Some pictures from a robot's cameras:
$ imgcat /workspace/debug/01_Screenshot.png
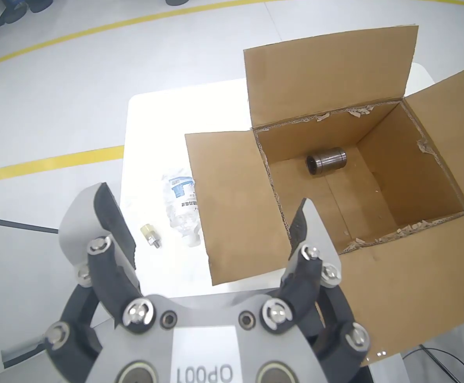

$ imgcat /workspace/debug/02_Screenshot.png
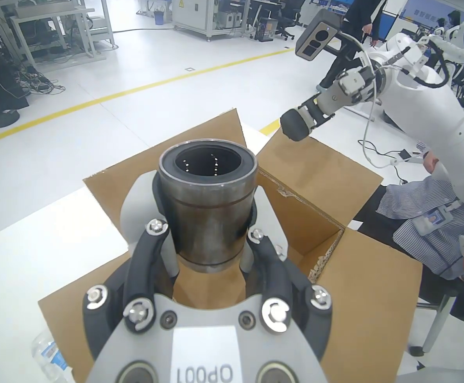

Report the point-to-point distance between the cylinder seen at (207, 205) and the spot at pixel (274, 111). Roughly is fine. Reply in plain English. The Euclidean distance from the cylinder seen at (207, 205) to the spot at pixel (274, 111) measures 99 inches.
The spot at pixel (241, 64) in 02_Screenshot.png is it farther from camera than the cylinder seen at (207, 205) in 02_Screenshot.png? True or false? True.
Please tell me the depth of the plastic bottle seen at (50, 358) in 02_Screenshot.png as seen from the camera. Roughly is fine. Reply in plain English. From where the picture was taken, the plastic bottle seen at (50, 358) in 02_Screenshot.png is about 9 inches away.
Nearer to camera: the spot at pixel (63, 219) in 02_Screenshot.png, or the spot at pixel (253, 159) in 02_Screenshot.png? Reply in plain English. Of the two, the spot at pixel (63, 219) in 02_Screenshot.png and the spot at pixel (253, 159) in 02_Screenshot.png, the one nearest the camera is the spot at pixel (253, 159) in 02_Screenshot.png.
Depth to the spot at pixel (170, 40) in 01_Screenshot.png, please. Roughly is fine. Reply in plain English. From where the picture was taken, the spot at pixel (170, 40) in 01_Screenshot.png is about 61 inches away.
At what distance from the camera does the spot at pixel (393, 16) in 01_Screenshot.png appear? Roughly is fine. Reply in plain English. The camera sees the spot at pixel (393, 16) in 01_Screenshot.png at a depth of 68 inches.
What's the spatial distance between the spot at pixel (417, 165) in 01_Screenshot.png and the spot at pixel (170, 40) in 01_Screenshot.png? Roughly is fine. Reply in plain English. The distance of the spot at pixel (417, 165) in 01_Screenshot.png from the spot at pixel (170, 40) in 01_Screenshot.png is about 77 inches.
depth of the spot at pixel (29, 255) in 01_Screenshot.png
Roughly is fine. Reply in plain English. In camera coordinates, the spot at pixel (29, 255) in 01_Screenshot.png has a depth of 18 inches.
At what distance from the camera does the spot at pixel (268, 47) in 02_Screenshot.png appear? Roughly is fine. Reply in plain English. The spot at pixel (268, 47) in 02_Screenshot.png appears at a camera distance of 164 inches.
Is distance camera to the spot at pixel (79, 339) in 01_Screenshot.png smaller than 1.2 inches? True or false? False.
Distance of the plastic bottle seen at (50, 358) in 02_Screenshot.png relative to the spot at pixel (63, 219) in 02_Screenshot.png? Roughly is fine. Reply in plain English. In the real scene, the spot at pixel (63, 219) in 02_Screenshot.png and the plastic bottle seen at (50, 358) in 02_Screenshot.png are separated by 12 inches, point to point.
